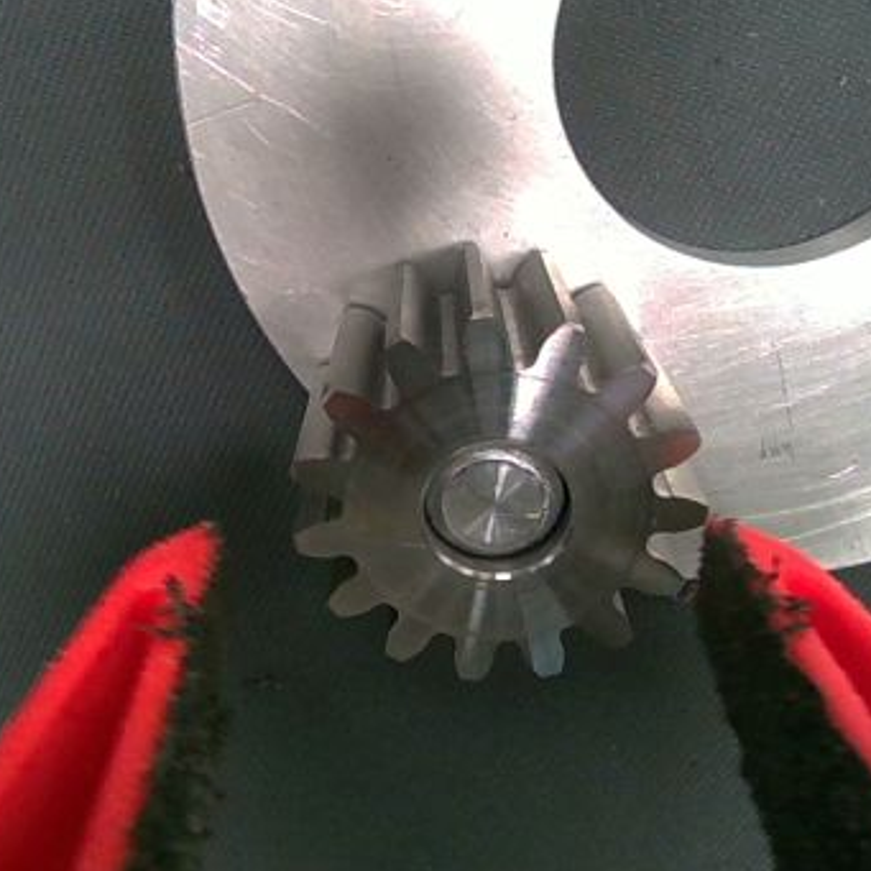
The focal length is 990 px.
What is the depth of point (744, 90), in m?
0.115
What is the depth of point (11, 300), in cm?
12.8
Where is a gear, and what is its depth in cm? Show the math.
Pixel: (491, 443)
Edges: (294, 468), (690, 454)
Apparent size = sqrt((690 - 294)^2 + (468 - 454)^2) = 396 px
Real size: about 3.9 cm
Distance from the camera = focal length * real size / apparent size = 990 * 3.9 / 396 = 9.8 cm
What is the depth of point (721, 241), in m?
0.121
